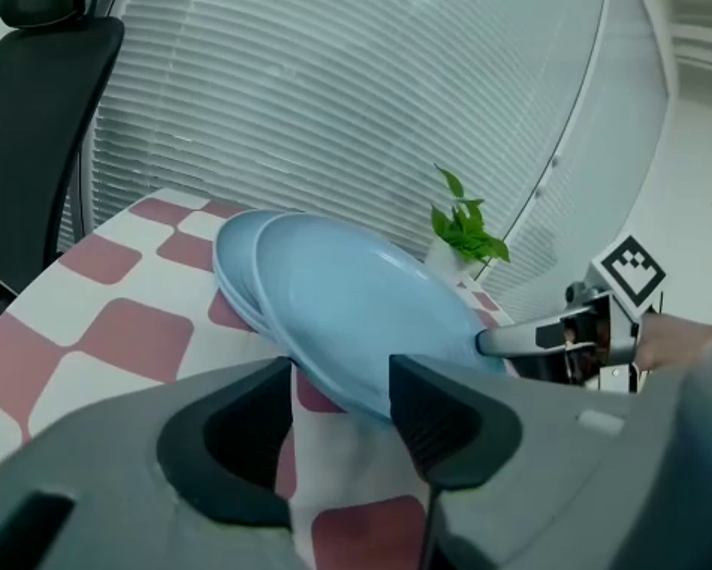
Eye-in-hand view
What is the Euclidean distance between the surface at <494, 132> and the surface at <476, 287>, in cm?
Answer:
Around 41.3 centimeters.
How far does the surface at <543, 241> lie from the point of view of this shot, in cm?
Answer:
Roughly 70.6 centimeters.
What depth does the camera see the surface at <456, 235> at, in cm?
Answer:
Looks like 40.7 centimeters.
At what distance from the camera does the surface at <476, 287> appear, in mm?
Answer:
The surface at <476, 287> sits about 607 millimeters away.
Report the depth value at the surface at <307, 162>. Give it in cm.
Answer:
Maybe 38.8 centimeters.
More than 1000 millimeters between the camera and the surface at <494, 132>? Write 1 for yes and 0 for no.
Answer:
0
